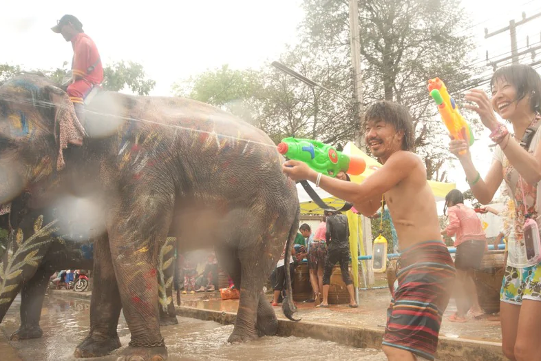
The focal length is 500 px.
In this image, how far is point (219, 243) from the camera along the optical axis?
18.3ft

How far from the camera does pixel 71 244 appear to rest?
255 inches

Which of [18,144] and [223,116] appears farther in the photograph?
[223,116]

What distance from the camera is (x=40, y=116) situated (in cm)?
462

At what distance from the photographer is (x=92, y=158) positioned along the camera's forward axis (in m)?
4.62

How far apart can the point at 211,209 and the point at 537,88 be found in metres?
3.32

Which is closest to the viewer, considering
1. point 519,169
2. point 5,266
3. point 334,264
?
point 519,169

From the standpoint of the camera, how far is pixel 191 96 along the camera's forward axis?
33798 mm

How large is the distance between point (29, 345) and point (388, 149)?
4785 millimetres

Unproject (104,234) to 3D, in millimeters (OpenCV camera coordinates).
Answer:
(-1643, 534, 4965)

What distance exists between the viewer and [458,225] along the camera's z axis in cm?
642

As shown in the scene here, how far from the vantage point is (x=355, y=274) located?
28.7 feet

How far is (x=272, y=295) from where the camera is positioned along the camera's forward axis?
11837 millimetres

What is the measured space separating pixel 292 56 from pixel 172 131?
16738 millimetres

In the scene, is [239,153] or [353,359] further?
[239,153]

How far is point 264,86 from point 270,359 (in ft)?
62.4

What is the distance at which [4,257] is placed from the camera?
6.00 m

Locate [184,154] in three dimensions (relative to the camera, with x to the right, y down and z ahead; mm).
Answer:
(-829, -250, 4869)

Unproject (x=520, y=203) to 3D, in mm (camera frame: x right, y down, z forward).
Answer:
(1237, 114, 2491)

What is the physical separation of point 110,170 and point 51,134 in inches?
26.8

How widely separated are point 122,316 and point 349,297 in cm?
433

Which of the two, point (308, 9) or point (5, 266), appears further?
point (308, 9)

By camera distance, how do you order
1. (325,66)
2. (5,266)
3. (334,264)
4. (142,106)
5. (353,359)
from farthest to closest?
(325,66) → (334,264) → (5,266) → (142,106) → (353,359)
